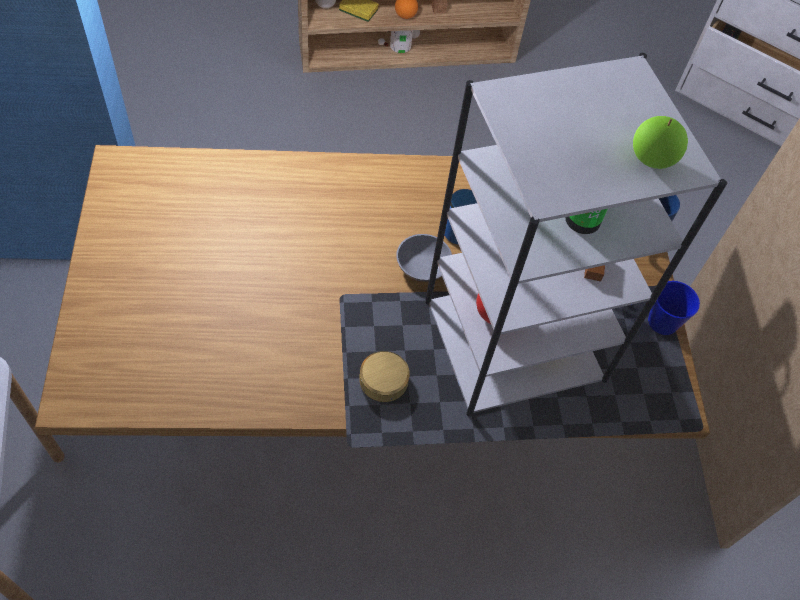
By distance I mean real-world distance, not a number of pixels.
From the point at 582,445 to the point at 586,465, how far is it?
0.175 feet

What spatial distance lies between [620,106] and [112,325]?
3.062 feet

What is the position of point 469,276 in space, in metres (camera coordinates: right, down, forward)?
(0.118, -0.040, 1.468)

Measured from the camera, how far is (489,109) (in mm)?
1122

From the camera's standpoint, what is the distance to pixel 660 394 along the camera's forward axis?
5.033ft

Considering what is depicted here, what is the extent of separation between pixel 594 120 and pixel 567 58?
6.379 ft

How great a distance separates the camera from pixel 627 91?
1160 mm

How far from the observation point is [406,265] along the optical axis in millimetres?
1634

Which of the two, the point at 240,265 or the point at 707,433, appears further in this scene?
the point at 240,265

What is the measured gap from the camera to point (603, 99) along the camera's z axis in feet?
3.77

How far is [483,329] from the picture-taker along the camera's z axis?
141.3 cm

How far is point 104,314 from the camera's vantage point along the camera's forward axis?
1.54 m

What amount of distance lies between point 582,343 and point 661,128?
46.2 cm

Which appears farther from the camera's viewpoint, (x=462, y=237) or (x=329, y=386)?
(x=329, y=386)

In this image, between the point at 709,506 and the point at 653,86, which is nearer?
the point at 653,86

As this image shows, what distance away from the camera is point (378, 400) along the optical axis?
58.16 inches

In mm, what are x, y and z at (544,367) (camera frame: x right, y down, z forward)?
(256, 120, 1538)

